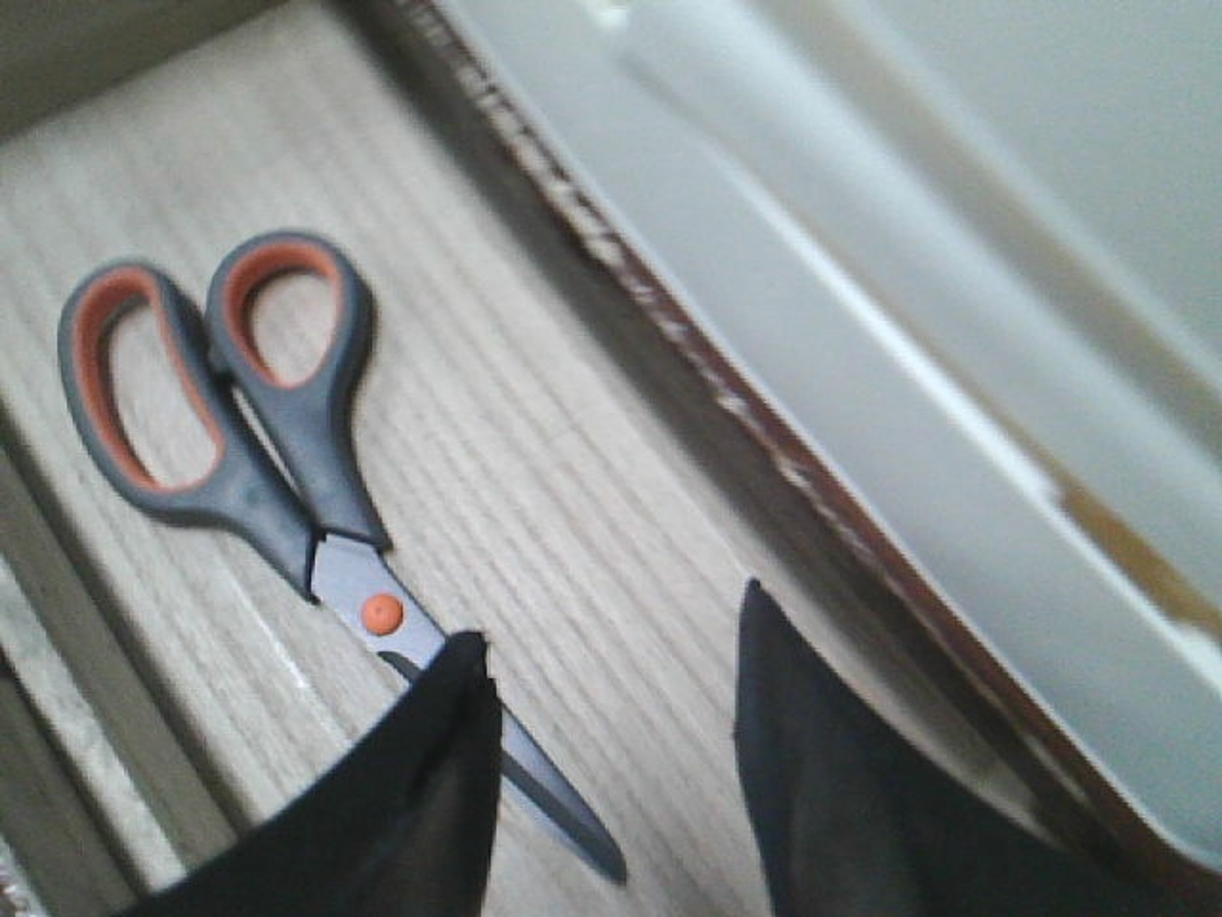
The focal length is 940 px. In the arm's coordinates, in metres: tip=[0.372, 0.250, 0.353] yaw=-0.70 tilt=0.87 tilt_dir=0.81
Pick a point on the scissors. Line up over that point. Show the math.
Scissors: pixel (319, 533)
Going straight down, the gripper lands at: (593, 815)
Gap right in the picture: about -0.067 m
Gap up in the picture: about 0.063 m
Picture right, in the arm's axes = (cos(yaw), sin(yaw)) = (cos(-0.70), sin(-0.70)) = (0.765, -0.644)
Picture up, in the arm's axes = (-sin(yaw), cos(yaw)) = (0.644, 0.765)
Move = gap right * picture right + gap up * picture up = -0.067 * (0.765, -0.644) + 0.063 * (0.644, 0.765) = (-0.011, 0.091) m
Target = tip + move = (0.372, 0.250) + (-0.011, 0.091) = (0.361, 0.341) m
Distance to move = sqrt((-0.011)^2 + 0.091^2) = 0.092 m
Lined up before the move (within 0.02 m)? 0.092 >= 0.02, so no
